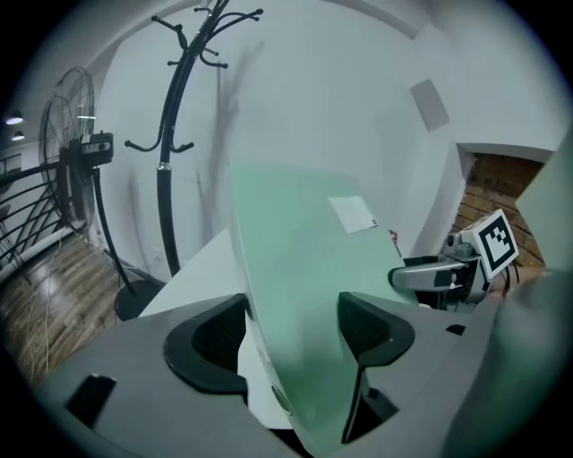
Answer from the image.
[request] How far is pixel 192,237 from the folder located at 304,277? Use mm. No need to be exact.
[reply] Around 762 mm.
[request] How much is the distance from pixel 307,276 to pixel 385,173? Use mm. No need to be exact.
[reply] Around 672 mm.
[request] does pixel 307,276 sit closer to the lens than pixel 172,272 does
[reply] Yes.
